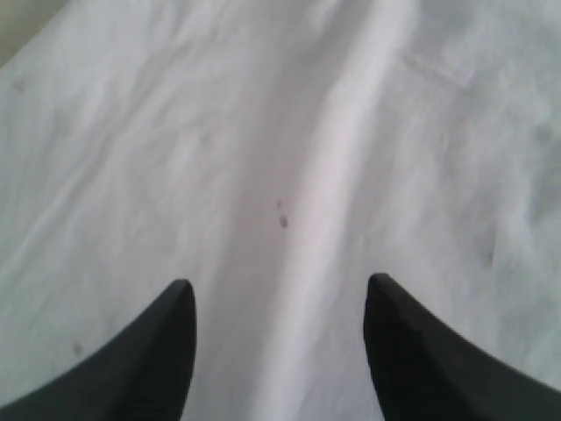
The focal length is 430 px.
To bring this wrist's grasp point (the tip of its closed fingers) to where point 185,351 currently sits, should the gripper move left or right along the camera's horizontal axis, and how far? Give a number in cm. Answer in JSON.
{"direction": "left", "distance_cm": 2.4}

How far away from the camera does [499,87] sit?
197 millimetres

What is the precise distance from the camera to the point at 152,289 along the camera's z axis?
19.3cm

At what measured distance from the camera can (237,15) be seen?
0.222 m

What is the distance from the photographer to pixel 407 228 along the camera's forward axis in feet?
0.612

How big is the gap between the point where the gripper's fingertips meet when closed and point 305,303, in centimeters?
6.5

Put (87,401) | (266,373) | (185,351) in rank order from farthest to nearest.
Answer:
(266,373) → (185,351) → (87,401)

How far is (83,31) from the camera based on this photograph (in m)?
0.230

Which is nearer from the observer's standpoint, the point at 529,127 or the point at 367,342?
the point at 367,342

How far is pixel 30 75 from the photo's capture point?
0.227 m

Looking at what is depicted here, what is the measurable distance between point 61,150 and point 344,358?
0.540ft

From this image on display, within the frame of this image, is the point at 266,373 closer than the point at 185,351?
No

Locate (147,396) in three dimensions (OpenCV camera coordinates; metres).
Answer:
(-0.024, 0.037, 0.079)

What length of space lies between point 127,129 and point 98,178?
0.028 metres

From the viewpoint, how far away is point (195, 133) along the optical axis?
20.8cm

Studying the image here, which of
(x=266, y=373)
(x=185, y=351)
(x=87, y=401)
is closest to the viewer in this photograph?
(x=87, y=401)

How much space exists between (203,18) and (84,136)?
0.278 ft

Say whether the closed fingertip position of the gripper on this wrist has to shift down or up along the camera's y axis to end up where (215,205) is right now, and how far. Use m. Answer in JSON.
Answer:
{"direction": "up", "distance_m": 0.027}

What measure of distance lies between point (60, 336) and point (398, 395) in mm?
159

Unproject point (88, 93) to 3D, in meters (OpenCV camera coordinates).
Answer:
(-0.096, -0.050, 0.220)

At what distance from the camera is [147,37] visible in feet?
0.737

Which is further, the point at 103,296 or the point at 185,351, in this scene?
the point at 103,296

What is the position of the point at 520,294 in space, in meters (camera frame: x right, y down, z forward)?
(0.097, 0.041, 0.176)

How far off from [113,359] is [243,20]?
0.605 ft

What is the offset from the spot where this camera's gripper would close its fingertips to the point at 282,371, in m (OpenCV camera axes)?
(0.000, 0.040, 0.058)

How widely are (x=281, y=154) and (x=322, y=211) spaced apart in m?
0.033

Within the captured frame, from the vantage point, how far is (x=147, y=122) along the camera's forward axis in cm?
21.3
